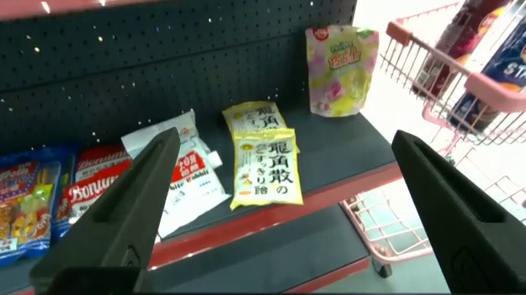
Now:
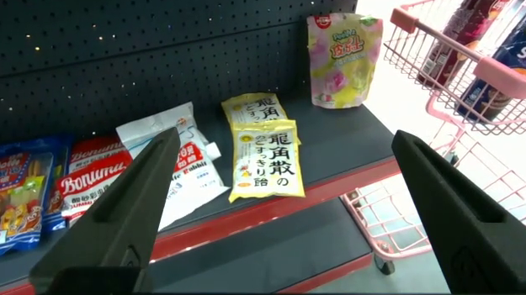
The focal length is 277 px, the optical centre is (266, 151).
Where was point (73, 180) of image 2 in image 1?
[80, 188]
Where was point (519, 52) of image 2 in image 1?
[506, 68]
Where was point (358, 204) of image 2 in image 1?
[356, 208]
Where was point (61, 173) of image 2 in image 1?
[68, 181]
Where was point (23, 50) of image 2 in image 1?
[33, 64]
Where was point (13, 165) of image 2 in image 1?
[22, 173]
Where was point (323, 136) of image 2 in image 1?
[321, 144]
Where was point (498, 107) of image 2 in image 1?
[488, 120]
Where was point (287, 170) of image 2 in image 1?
[286, 178]
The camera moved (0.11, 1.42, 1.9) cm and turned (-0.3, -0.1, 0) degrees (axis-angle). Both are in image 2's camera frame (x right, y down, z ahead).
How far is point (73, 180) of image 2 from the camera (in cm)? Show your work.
In image 1: (80, 188)
Lens distortion: small
Corrected for the turn = (80, 188) rotated by (0.3, 0.1, 0) degrees = (81, 186)
Disparity in x = 81 - 73 = 8 px, too small to triangulate
Depth by eye ≈ 46.0 cm
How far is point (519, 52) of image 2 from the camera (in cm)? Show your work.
In image 1: (506, 68)
Lens distortion: small
Corrected for the turn = (506, 68) rotated by (0.3, 0.1, 0) degrees = (507, 66)
Disparity in y = 66 - 52 = 14 px
Pixels from centre = 66 - 151 = -85 px
Depth = (focal length × move down - pixels from centre × move ahead) / disparity = (277 × 1.42 - (-85) × 1.9) / 14 = (393.34 - (-161.5)) / 14 = 554.84 / 14 = 39.6 cm
